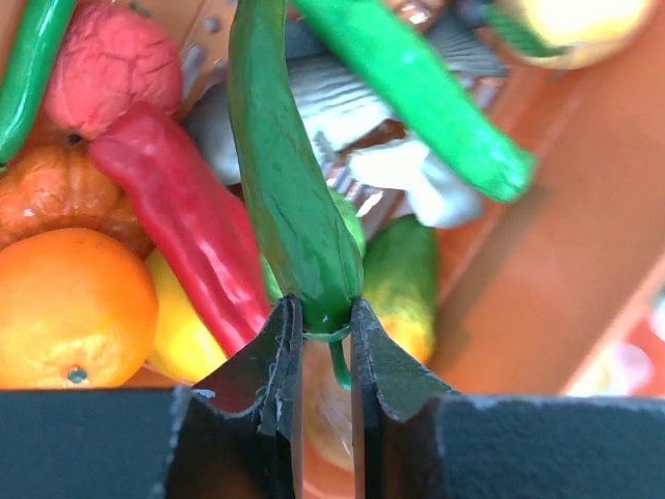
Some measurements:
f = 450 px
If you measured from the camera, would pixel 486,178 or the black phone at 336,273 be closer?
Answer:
I don't see the black phone anywhere in the frame.
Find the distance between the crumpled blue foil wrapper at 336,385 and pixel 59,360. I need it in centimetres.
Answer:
This photo doesn't show any crumpled blue foil wrapper.
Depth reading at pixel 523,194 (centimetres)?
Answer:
25.6 centimetres.
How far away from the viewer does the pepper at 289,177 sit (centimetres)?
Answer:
13.8 centimetres.
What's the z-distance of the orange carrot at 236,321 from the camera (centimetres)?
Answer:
I don't see an orange carrot.
